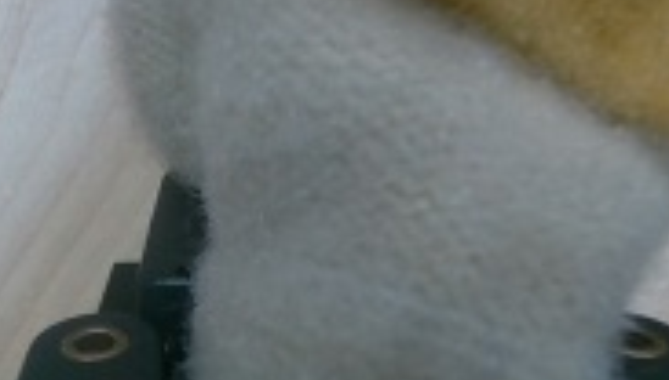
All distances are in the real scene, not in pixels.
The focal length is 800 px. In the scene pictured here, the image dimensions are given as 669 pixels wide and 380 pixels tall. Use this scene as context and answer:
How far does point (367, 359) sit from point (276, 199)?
0.015 m

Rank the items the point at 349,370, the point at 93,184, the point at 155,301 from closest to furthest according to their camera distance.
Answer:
1. the point at 349,370
2. the point at 155,301
3. the point at 93,184

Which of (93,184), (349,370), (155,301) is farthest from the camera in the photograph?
(93,184)

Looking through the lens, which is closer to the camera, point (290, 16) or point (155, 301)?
point (290, 16)

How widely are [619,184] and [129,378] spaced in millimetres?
47

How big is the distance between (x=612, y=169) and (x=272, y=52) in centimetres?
2.8

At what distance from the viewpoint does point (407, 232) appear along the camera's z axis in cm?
6.2

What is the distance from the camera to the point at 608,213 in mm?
64

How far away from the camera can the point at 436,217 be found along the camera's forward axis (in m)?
0.062

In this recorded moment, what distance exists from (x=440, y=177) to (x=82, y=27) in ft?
0.615

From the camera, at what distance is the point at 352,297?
0.206 feet

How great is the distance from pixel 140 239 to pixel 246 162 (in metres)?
0.154

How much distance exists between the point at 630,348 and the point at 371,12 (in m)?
0.045

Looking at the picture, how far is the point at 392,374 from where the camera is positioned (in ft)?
0.203

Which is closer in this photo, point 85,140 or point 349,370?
point 349,370

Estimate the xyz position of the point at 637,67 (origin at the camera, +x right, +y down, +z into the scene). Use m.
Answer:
(0.024, -0.010, 0.065)

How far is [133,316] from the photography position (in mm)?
85

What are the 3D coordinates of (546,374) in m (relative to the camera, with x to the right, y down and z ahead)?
(0.016, 0.015, 0.063)

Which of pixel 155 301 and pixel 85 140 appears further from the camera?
pixel 85 140

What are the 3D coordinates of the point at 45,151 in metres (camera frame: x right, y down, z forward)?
(-0.080, -0.011, 0.215)

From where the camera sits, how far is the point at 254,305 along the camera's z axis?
0.066 meters

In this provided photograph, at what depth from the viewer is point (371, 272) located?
6.3 centimetres

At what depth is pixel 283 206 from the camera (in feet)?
0.215
